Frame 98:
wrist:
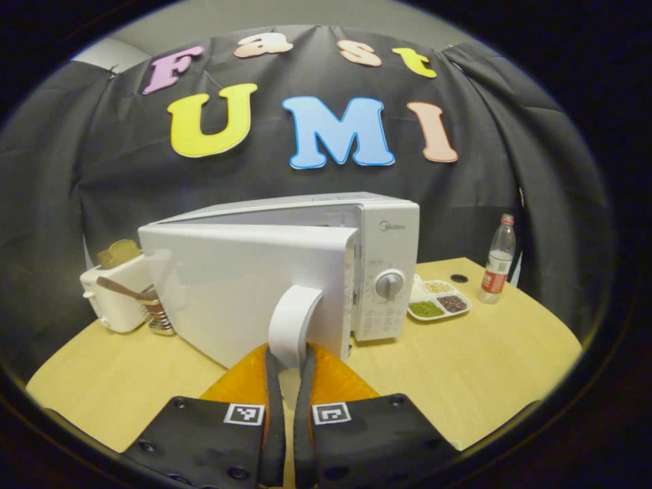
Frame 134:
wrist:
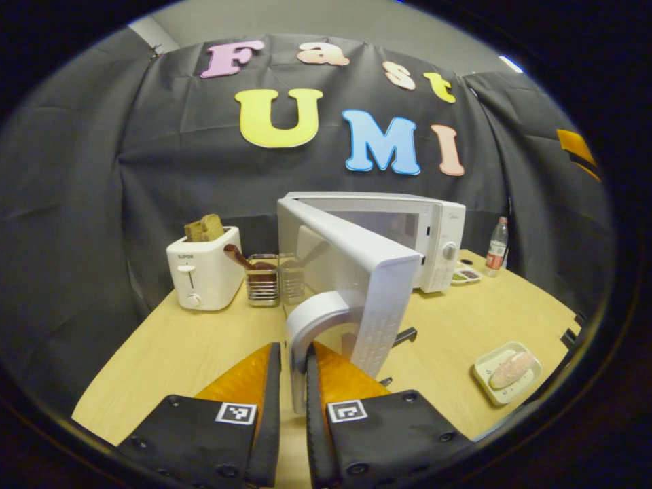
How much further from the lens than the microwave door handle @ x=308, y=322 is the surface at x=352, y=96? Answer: The surface at x=352, y=96 is farther from the camera than the microwave door handle @ x=308, y=322 by 0.596 m.
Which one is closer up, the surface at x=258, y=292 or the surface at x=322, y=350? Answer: Looking at the surface at x=258, y=292 and the surface at x=322, y=350, the camera sits closer to the surface at x=322, y=350.
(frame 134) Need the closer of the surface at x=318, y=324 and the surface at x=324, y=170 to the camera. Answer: Between the surface at x=318, y=324 and the surface at x=324, y=170, the one that comes first in depth is the surface at x=318, y=324.
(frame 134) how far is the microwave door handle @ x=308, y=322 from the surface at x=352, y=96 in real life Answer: The Euclidean distance from the surface at x=352, y=96 to the microwave door handle @ x=308, y=322 measures 0.973 m.
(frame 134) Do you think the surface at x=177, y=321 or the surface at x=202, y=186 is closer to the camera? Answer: Between the surface at x=177, y=321 and the surface at x=202, y=186, the lens is nearest to the surface at x=177, y=321.
